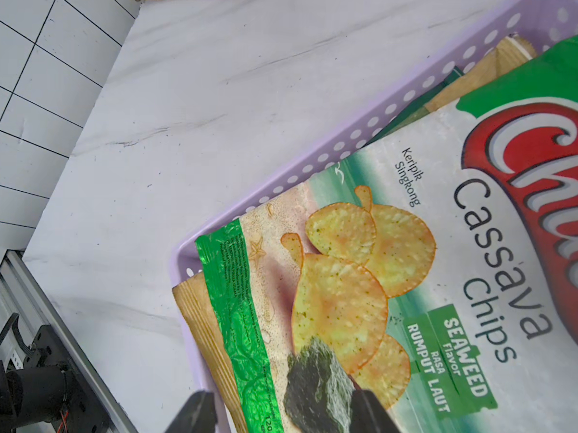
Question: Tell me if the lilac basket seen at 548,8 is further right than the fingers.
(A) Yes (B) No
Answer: (A) Yes

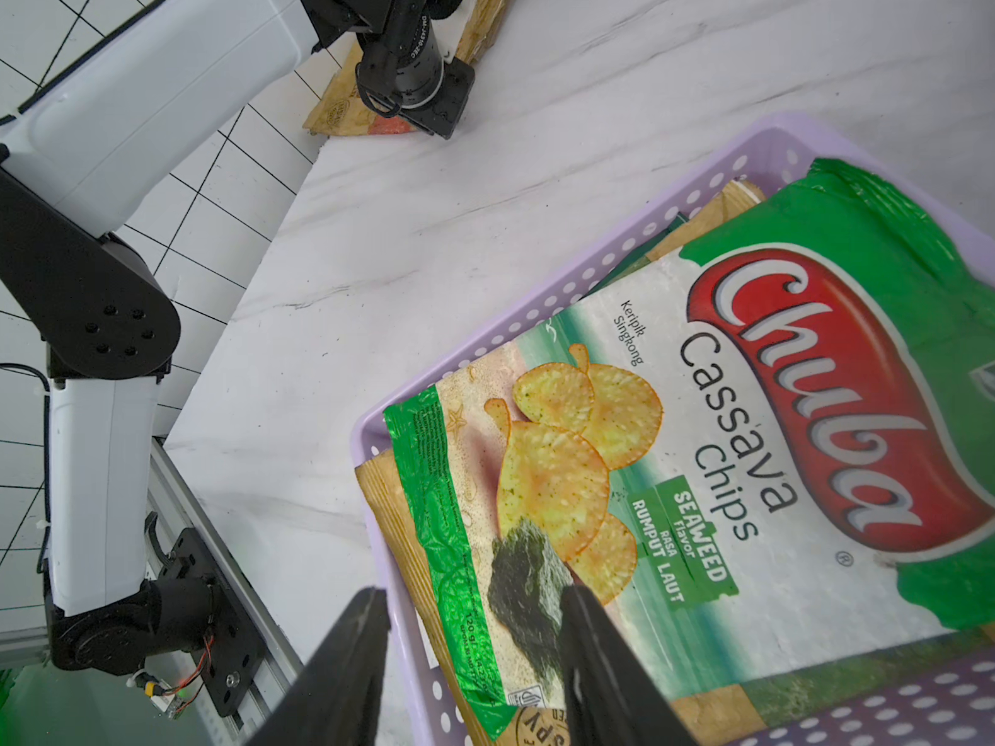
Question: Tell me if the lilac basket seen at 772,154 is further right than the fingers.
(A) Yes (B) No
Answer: (A) Yes

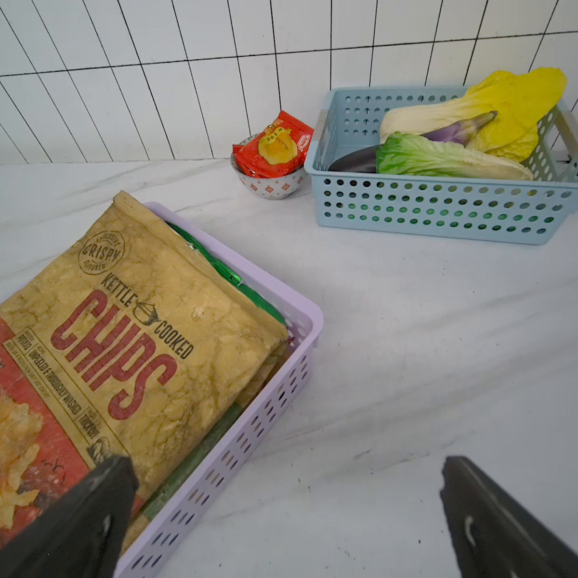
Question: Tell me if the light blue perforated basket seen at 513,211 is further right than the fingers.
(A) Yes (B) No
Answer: (A) Yes

